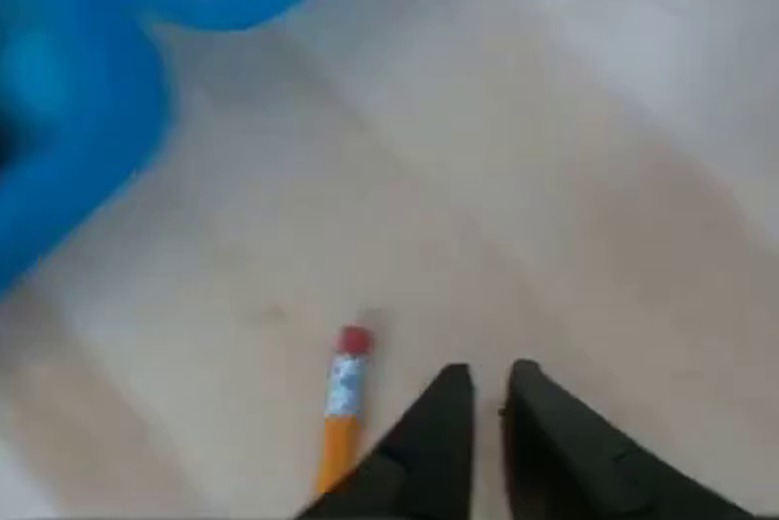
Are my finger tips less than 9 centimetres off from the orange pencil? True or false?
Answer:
true
